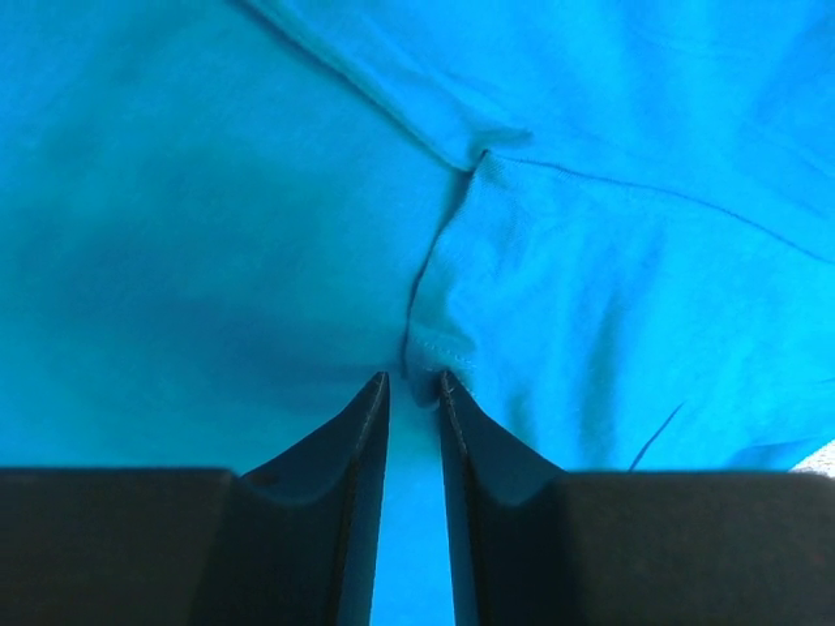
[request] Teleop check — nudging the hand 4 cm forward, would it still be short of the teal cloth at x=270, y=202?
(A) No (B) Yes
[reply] A
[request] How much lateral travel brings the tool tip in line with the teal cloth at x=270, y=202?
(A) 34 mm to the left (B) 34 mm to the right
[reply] A
